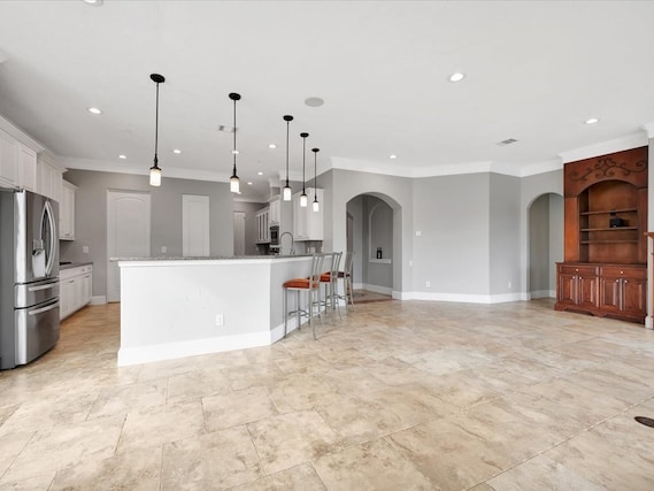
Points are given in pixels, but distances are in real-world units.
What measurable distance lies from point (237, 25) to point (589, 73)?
3.59 metres

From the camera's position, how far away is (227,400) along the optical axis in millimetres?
2343

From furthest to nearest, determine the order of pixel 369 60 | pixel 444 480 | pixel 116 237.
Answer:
pixel 116 237 > pixel 369 60 > pixel 444 480

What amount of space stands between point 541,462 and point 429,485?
0.71m

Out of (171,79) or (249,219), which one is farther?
(249,219)

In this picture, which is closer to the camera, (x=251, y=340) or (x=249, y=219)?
(x=251, y=340)

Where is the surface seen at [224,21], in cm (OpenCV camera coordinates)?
(-83, -181, 240)

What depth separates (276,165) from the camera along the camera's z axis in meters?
6.57

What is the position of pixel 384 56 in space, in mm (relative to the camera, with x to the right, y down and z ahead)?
(539, -1803, 2929)

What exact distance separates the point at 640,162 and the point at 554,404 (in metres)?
4.96

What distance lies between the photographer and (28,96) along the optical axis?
11.3 ft

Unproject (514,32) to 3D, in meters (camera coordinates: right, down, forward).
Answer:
(1.58, -1.81, 2.66)

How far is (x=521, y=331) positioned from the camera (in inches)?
175

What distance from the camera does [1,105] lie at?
12.1ft

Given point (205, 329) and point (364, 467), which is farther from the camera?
point (205, 329)

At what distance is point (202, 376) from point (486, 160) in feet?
21.5

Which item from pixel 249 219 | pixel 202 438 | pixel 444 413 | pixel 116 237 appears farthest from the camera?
pixel 249 219

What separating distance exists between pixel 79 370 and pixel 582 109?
22.0ft

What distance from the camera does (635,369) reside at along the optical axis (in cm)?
311

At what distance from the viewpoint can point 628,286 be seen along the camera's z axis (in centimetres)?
510

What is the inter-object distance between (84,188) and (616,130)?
9.65 meters

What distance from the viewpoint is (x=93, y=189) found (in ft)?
20.1

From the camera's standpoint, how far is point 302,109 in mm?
3997
